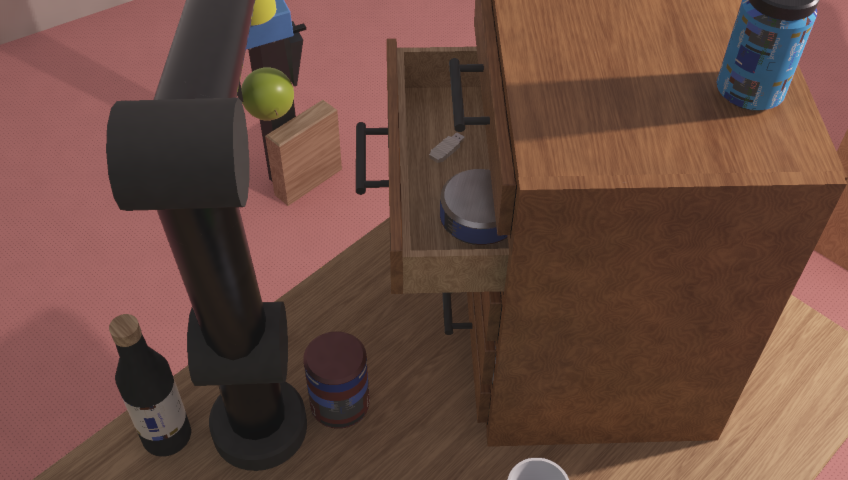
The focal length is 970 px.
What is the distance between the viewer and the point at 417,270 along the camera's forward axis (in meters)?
0.947

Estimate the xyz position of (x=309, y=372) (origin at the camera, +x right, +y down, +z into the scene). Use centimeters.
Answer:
(-13.2, 15.3, 111.6)

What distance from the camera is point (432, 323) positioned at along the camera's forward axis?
129.3cm

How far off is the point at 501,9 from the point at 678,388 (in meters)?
0.464

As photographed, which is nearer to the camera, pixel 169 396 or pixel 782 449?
pixel 169 396

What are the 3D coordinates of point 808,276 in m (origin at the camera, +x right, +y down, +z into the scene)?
(1.018, 0.097, 2.560)

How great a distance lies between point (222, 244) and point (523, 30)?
14.62 inches

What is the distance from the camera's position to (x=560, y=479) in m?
1.044

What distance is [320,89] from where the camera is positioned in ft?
9.898

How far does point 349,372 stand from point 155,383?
21.5 centimetres

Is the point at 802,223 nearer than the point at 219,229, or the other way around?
the point at 219,229

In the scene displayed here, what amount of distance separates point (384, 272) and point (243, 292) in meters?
0.450

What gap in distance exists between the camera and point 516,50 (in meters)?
0.947

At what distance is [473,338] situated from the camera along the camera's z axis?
3.974 feet

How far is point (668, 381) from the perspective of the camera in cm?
107.6

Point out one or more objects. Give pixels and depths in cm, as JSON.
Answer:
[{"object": "can", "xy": [470, 208], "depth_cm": 99.9}]

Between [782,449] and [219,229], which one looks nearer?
[219,229]

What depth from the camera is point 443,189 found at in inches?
40.10
